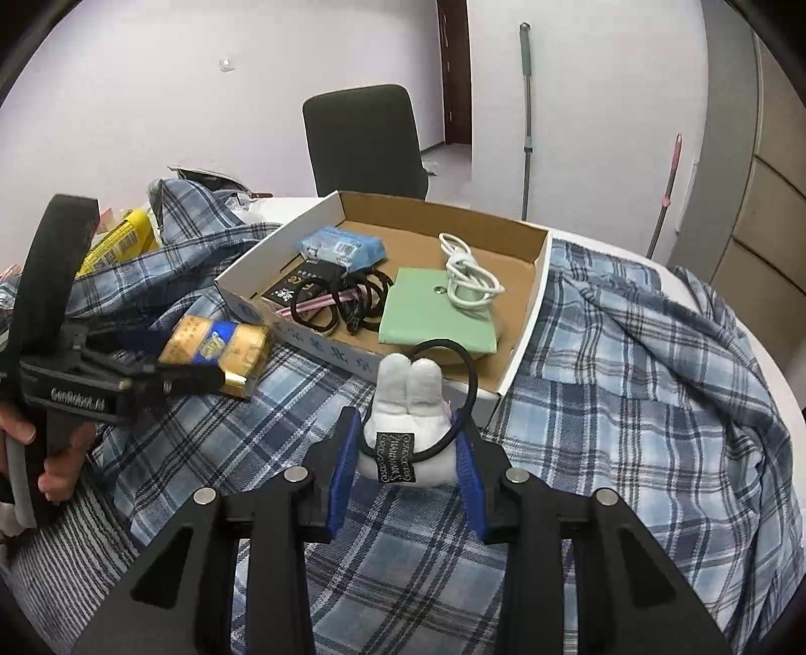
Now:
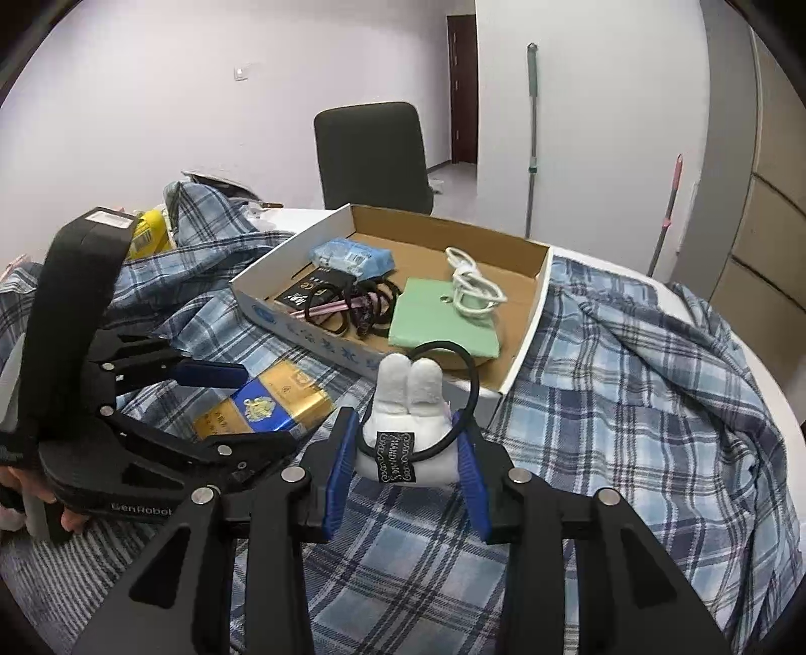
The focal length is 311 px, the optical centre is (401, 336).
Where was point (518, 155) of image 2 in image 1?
[513, 135]
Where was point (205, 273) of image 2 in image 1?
[191, 271]
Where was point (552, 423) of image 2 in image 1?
[554, 421]
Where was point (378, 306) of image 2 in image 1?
[368, 298]
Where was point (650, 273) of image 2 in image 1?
[650, 254]
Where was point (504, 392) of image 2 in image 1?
[504, 389]
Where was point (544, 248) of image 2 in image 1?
[543, 232]
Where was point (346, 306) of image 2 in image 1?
[335, 300]
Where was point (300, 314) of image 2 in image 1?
[287, 311]
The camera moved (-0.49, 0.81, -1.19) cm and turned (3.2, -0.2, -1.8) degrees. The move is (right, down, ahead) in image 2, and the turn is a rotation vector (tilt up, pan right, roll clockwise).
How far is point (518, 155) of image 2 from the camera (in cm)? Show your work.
Same point in image 1: (513, 135)
Lens distortion: too large to triangulate
Depth by eye ≈ 105.8 cm
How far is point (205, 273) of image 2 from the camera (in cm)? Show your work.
Same point in image 1: (191, 271)
Lens distortion: too large to triangulate
Depth by eye ≈ 27.5 cm
